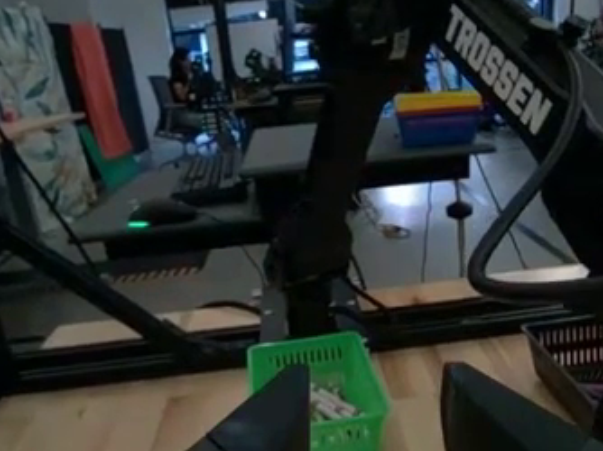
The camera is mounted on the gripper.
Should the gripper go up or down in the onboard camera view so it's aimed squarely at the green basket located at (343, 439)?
down

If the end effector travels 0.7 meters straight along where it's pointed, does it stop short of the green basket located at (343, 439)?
no

